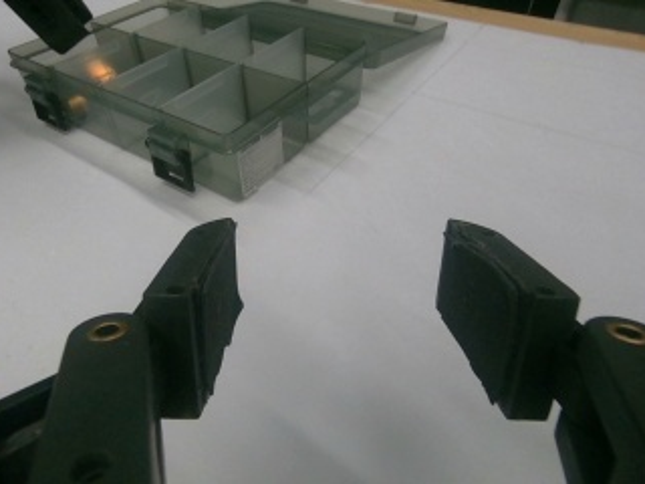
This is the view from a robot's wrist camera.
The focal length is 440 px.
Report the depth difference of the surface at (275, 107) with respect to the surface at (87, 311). 3.6cm
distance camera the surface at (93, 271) 19.5cm
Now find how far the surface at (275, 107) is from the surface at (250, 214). 5.4cm
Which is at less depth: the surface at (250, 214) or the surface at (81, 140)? the surface at (250, 214)
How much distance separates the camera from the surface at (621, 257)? 20.5cm
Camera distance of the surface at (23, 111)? 29.5cm
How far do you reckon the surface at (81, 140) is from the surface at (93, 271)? 11.8cm
